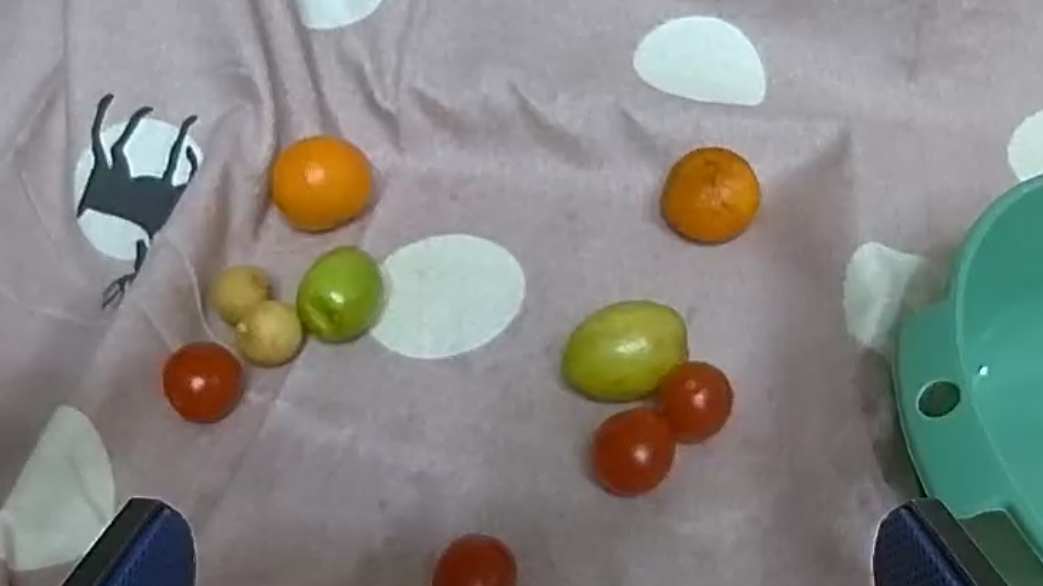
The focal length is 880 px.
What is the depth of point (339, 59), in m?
0.410
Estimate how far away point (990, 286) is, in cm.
27.8
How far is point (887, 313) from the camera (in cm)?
29.3
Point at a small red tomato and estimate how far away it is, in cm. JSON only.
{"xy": [472, 585], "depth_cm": 24.6}
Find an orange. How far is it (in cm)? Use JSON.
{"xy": [711, 197], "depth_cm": 35.3}
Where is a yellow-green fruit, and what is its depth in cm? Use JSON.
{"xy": [624, 346], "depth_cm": 29.9}
